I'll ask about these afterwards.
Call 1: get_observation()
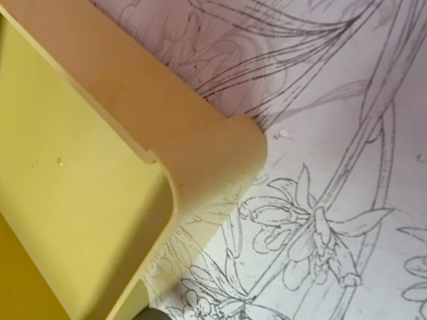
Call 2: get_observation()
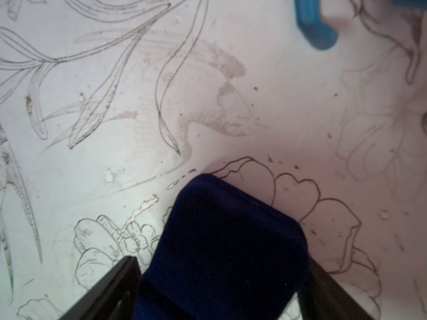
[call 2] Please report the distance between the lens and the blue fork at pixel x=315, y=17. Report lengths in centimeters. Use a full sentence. The blue fork at pixel x=315, y=17 lies at roughly 7.6 cm from the camera.
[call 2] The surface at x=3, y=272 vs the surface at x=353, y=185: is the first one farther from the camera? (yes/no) yes
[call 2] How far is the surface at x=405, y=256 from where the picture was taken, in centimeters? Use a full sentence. The depth of the surface at x=405, y=256 is 8.4 cm.
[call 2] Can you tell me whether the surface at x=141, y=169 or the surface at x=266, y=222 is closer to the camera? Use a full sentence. Of the surface at x=266, y=222 and the surface at x=141, y=169, the one nearer the lens is the surface at x=266, y=222.
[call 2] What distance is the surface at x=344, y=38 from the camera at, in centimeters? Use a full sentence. From the lens, the surface at x=344, y=38 is about 7.6 cm away.
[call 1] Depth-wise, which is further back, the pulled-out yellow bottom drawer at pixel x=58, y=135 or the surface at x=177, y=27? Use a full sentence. Checking the pulled-out yellow bottom drawer at pixel x=58, y=135 against the surface at x=177, y=27, the farther from the camera turns out to be the pulled-out yellow bottom drawer at pixel x=58, y=135.
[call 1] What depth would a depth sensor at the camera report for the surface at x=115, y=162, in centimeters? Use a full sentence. Seen from the camera, the surface at x=115, y=162 lies at a depth of 20.3 cm.
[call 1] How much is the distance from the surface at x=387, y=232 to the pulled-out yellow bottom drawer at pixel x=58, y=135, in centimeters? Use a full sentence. The vector from the surface at x=387, y=232 to the pulled-out yellow bottom drawer at pixel x=58, y=135 has a length of 16.8 cm.
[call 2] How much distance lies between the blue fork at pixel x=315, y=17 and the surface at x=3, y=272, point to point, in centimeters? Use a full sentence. The vector from the blue fork at pixel x=315, y=17 to the surface at x=3, y=272 has a length of 26.0 cm.
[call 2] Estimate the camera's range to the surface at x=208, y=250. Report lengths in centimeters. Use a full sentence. The camera is separated from the surface at x=208, y=250 by 8.4 cm.
